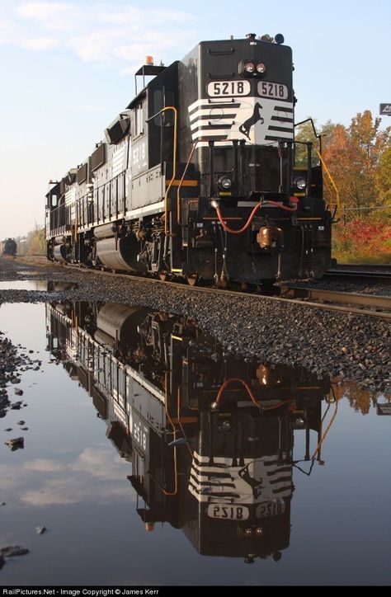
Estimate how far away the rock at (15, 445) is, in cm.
345.5
